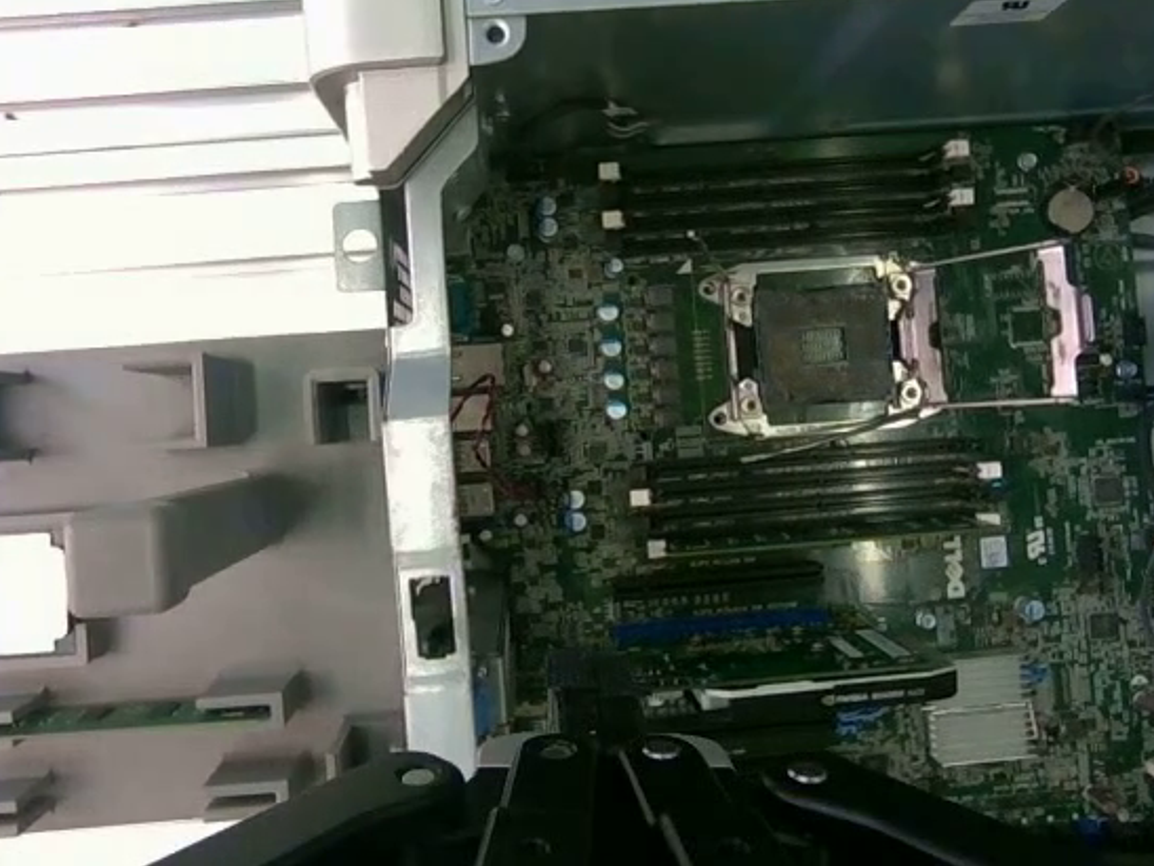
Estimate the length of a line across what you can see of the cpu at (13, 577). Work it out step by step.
Actual size ≈ 5.1 cm
Opposite edges: (11, 533), (18, 653)
Size in pixels = sqrt((18 - 11)^2 + (653 - 533)^2) = 120 px
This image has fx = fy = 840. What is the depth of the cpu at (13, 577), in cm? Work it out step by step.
Depth = focal length * actual size / size in pixels = 840 * 5.1 / 120 = 35.7 cm
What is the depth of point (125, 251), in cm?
37.4
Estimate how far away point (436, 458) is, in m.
0.20
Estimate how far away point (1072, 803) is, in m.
0.36
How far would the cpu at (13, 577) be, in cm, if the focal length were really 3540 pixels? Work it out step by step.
Depth = focal length * actual size / size in pixels = 3540 * 5.1 / 120 = 150.4 cm
